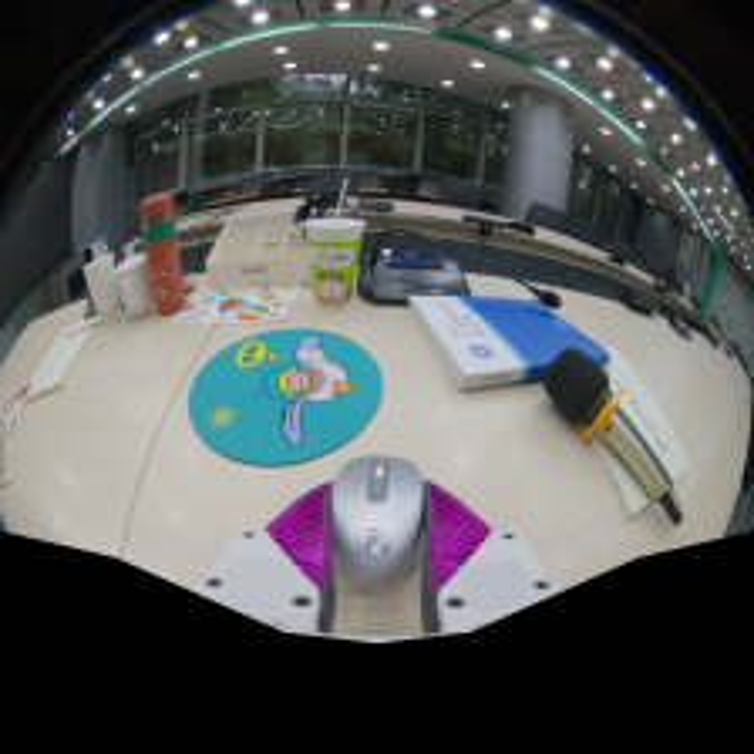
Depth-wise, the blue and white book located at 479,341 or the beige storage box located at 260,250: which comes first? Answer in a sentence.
Of the blue and white book located at 479,341 and the beige storage box located at 260,250, the one in front from the camera's view is the blue and white book.
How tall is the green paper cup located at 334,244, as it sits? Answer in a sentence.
In this pose, the height of the green paper cup located at 334,244 is 134 millimeters.
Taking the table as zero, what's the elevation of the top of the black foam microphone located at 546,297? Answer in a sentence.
The top of the black foam microphone located at 546,297 is 60 millimeters above the table.
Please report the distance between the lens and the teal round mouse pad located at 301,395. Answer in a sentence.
Seen from the camera, the teal round mouse pad located at 301,395 lies at a depth of 297 millimeters.
